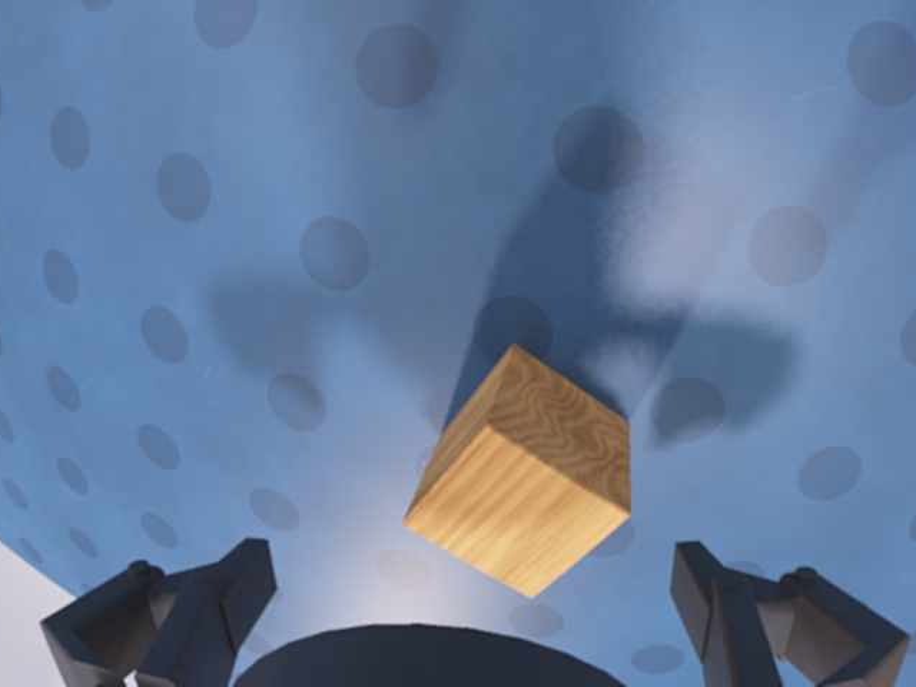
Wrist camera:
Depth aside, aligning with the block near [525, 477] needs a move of 1 centimeter right and 2 centimeters up.
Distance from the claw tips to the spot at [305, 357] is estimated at 8 centimeters.
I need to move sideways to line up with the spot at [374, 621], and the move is 4 centimeters left.
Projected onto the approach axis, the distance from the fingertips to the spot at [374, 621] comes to 8 centimeters.
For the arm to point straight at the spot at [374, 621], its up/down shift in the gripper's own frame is 7 centimeters down.
